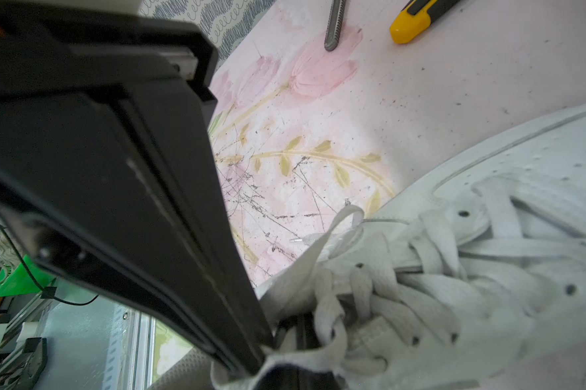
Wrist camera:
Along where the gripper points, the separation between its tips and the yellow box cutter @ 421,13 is 19 centimetres.
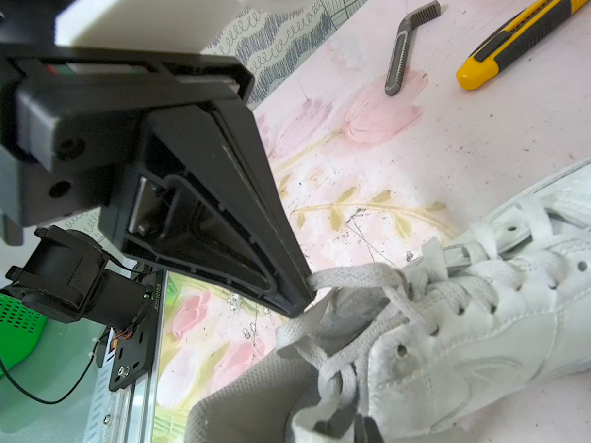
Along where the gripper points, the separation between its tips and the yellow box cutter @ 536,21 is 27 centimetres.
